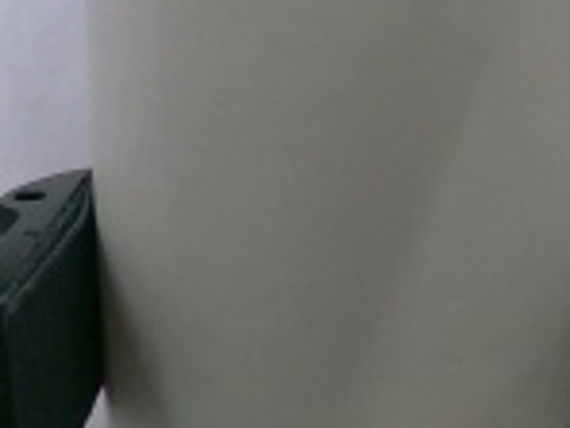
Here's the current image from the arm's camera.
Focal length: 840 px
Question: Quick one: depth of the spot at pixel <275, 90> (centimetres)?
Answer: 7 cm

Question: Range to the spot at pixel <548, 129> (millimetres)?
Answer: 75 mm

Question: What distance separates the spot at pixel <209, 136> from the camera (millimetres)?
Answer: 74 mm

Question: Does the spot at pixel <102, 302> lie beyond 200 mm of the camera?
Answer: no

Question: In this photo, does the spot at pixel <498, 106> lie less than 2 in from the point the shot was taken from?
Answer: no

